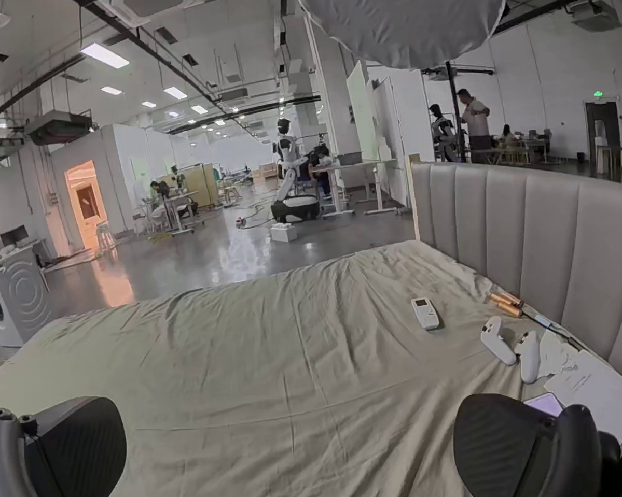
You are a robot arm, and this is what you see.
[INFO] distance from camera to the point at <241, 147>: 7.4 m
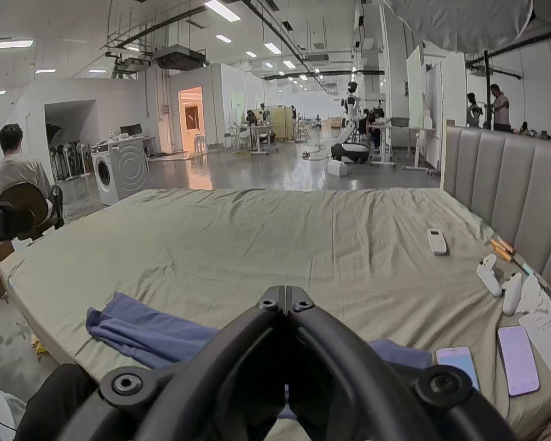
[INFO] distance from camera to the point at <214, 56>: 6.6 m
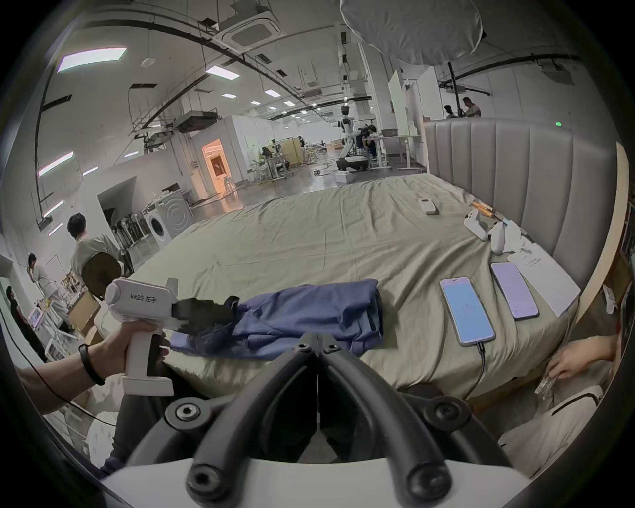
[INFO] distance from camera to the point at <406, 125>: 2.8 m
